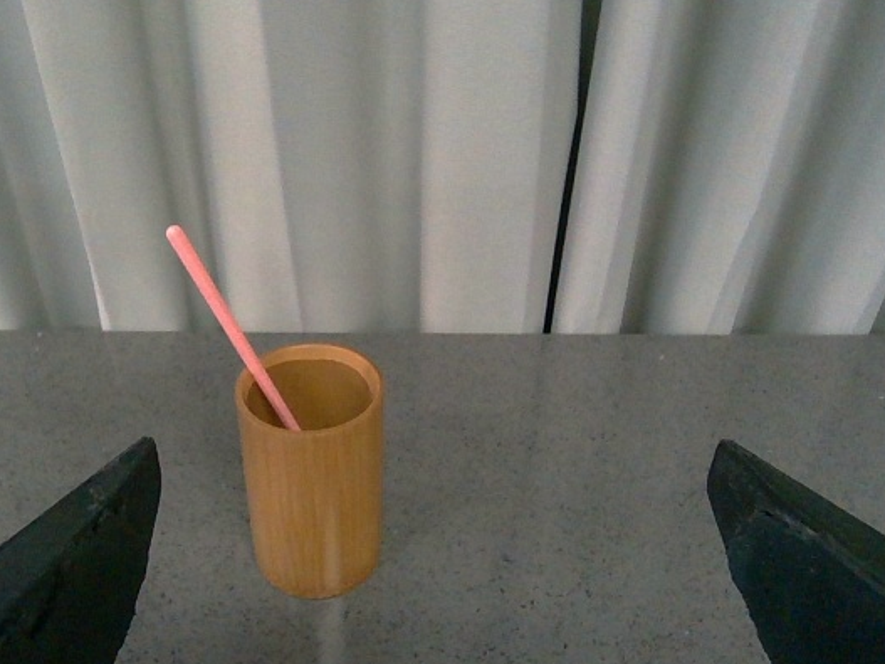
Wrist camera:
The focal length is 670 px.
### Self-check: in my camera frame, up or down to aim at the holder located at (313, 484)?
(A) up
(B) down
(B)

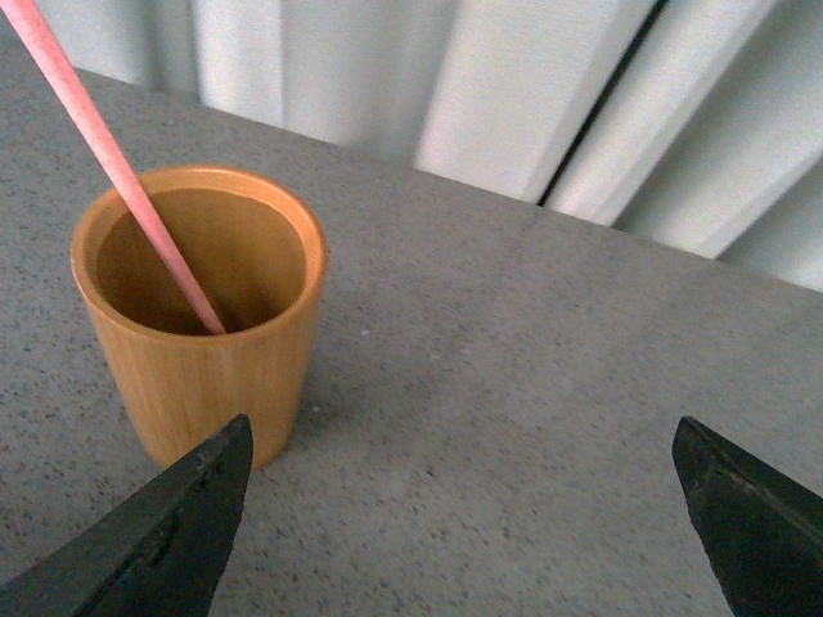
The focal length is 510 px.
### Self-check: in my camera frame, up or down to aim at the chopstick located at (111, 154)?
(A) down
(B) up
(B)

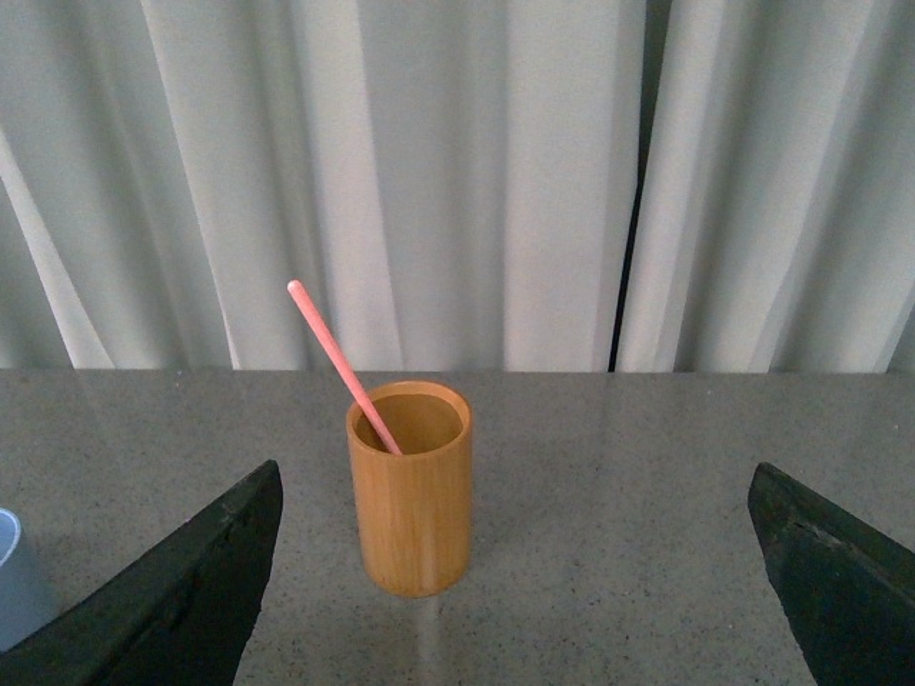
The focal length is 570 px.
### Self-check: in my camera frame, up or down to aim at the holder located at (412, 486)?
(A) down
(B) up
(A)

